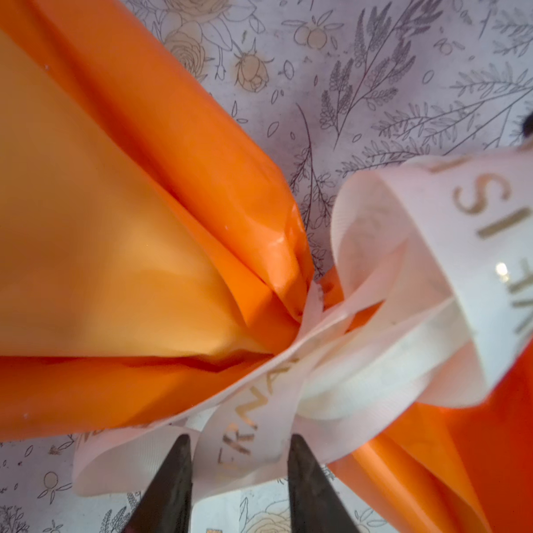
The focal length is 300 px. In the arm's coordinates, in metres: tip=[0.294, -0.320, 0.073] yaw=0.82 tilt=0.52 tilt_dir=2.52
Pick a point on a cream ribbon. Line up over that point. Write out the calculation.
Cream ribbon: at (475, 258)
Going straight down, the gripper lands at: (238, 451)
Error right in the picture ≈ 0.047 m
Error up in the picture ≈ 0.052 m
Picture right, in the arm's axes = (cos(yaw), sin(yaw)) = (cos(0.82), sin(0.82)) = (0.682, 0.731)
Picture up, in the arm's axes = (-sin(yaw), cos(yaw)) = (-0.731, 0.682)
Move = error right × picture right + error up × picture up = 0.047 × (0.682, 0.731) + 0.052 × (-0.731, 0.682) = (-0.006, 0.070) m
Goal = tip + move = (0.294, -0.320) + (-0.006, 0.070) = (0.288, -0.250) m
Distance to move = √((-0.006)² + 0.070²) = 0.070 m
Lined up before the move (within 0.02 m)? 0.070 ≥ 0.02, so no
